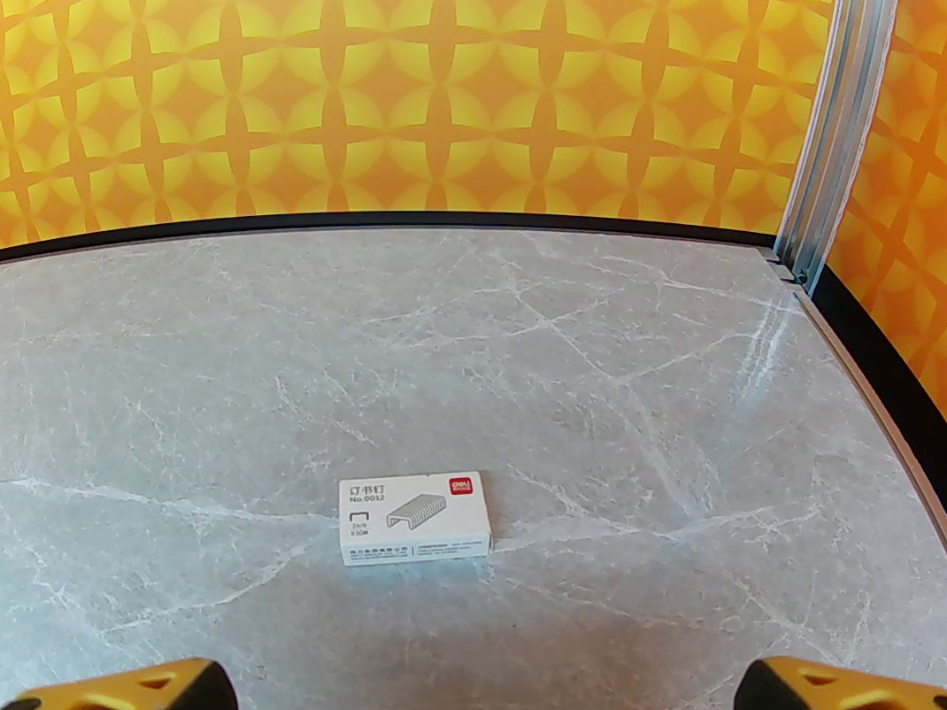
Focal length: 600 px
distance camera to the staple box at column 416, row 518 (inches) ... 8.4
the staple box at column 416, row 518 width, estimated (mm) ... 33
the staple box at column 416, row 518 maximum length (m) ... 0.055
